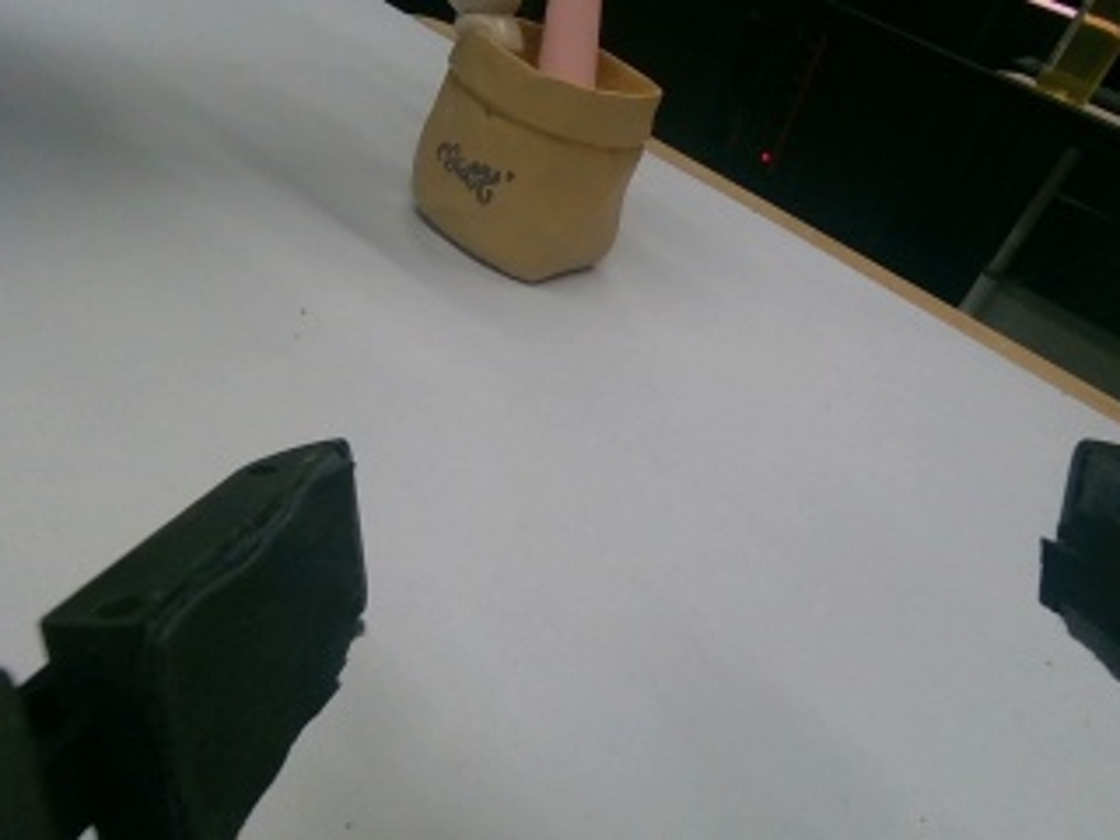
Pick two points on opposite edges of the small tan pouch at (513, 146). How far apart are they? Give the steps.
Real span ≈ 7.9 cm
Edges: (427, 117), (626, 186)
Span in the image = √((626 - 427)² + (186 - 117)²) = 211 px
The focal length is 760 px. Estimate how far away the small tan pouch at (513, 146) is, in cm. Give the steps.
Distance = focal length · real span / span in the image = 760 · 7.9 / 211 = 28.5 cm
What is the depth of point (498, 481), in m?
0.202
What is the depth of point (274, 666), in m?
0.069
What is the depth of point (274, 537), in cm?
6.9
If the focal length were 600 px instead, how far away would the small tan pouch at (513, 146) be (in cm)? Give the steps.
Distance = focal length · real span / span in the image = 600 · 7.9 / 211 = 22.5 cm
